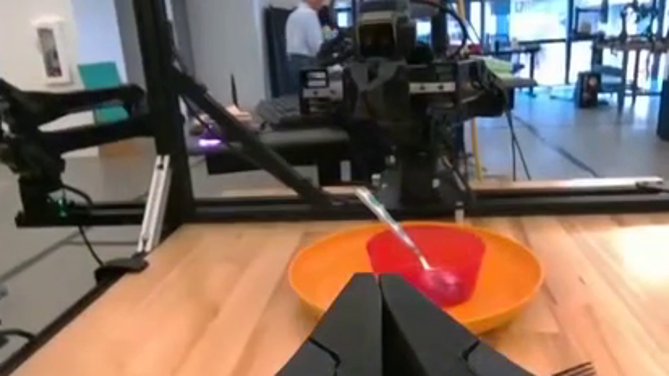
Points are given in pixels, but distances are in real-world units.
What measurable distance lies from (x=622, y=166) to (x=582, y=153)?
45.4 centimetres

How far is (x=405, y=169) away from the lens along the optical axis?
753mm

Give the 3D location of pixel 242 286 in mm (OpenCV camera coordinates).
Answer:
(-101, 108, 575)

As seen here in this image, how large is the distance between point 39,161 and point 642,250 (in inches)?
33.08

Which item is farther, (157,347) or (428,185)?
(428,185)

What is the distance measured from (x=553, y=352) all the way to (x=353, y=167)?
723 millimetres

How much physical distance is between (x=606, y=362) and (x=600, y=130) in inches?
199.65

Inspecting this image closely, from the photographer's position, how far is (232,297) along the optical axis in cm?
55.0

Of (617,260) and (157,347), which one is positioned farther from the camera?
(617,260)

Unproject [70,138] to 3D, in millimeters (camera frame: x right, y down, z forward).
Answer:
(-416, -77, 830)

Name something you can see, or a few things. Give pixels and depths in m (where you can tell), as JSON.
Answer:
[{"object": "silver spoon", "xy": [387, 221]}, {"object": "pink-red cup", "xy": [431, 260], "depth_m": 0.545}]

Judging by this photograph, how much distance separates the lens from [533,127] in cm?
501.0

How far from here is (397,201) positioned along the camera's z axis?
2.482ft

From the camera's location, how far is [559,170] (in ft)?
12.24

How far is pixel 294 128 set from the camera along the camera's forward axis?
3.795 feet

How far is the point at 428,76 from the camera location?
0.58 m

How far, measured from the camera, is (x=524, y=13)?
5239mm

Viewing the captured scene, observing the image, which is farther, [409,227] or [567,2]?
[567,2]
